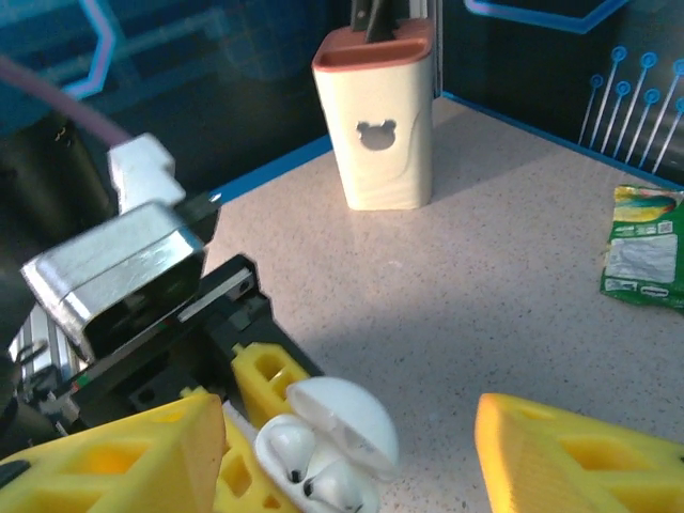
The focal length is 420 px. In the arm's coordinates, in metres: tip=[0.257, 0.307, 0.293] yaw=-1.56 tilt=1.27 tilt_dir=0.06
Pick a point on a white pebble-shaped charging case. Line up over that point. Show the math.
White pebble-shaped charging case: pixel (353, 426)
Going straight down, the gripper lands at: (377, 497)
Offset right in the picture ≈ -0.005 m
Offset up in the picture ≈ 0.016 m
Picture right, in the arm's axes = (cos(yaw), sin(yaw)) = (cos(-1.56), sin(-1.56)) = (0.011, -1.000)
Picture up, in the arm's axes = (-sin(yaw), cos(yaw)) = (1.000, 0.011)
Move = offset right · picture right + offset up · picture up = -0.005 · (0.011, -1.000) + 0.016 · (1.000, 0.011) = (0.016, 0.005) m
Target = tip + move = (0.257, 0.307) + (0.016, 0.005) = (0.273, 0.312) m
Length of the move = √(0.016² + 0.005²) = 0.017 m
Lined up already (within 0.02 m)? 0.017 < 0.02, so yes
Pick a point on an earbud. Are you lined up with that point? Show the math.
Earbud: pixel (293, 442)
Going straight down, the gripper lands at: (377, 497)
Offset right in the picture ≈ -0.027 m
Offset up in the picture ≈ 0.016 m
Picture right, in the arm's axes = (cos(yaw), sin(yaw)) = (cos(-1.56), sin(-1.56)) = (0.011, -1.000)
Picture up, in the arm's axes = (-sin(yaw), cos(yaw)) = (1.000, 0.011)
Move = offset right · picture right + offset up · picture up = -0.027 · (0.011, -1.000) + 0.016 · (1.000, 0.011) = (0.016, 0.027) m
Target = tip + move = (0.257, 0.307) + (0.016, 0.027) = (0.273, 0.334) m
Length of the move = √(0.016² + 0.027²) = 0.031 m
Lined up (within 0.02 m)? 0.031 ≥ 0.02, so no
